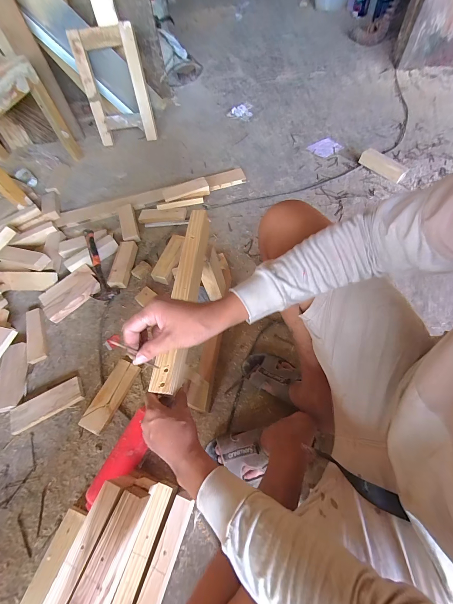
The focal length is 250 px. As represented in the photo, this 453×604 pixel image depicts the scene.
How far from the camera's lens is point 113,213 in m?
1.09

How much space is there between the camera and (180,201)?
1053mm

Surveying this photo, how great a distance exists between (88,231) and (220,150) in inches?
32.60

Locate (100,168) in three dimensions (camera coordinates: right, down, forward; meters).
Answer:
(-0.716, -0.759, 1.433)

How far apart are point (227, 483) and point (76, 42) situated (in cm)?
185.1

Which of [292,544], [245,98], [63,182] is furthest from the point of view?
[245,98]

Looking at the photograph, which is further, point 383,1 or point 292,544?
point 383,1

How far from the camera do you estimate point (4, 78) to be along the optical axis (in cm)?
100.6

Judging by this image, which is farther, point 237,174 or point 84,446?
point 237,174

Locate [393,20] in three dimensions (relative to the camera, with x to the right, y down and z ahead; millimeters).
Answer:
(1067, -1795, 1605)

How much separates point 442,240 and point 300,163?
3.713 feet

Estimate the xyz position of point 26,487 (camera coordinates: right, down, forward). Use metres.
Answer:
(-0.499, 0.463, 0.628)

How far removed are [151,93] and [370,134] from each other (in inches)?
45.81

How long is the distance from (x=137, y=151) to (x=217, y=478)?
1661 millimetres

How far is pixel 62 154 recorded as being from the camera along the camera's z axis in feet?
4.53

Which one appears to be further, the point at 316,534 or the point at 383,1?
the point at 383,1

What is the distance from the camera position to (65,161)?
138.1 cm

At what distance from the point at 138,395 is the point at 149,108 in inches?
57.46

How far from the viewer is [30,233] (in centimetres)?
105.2

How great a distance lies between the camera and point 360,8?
1835 mm

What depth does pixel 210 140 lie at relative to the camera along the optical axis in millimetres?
1368

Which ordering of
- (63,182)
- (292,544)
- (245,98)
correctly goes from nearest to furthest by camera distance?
1. (292,544)
2. (63,182)
3. (245,98)

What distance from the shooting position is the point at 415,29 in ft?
4.30
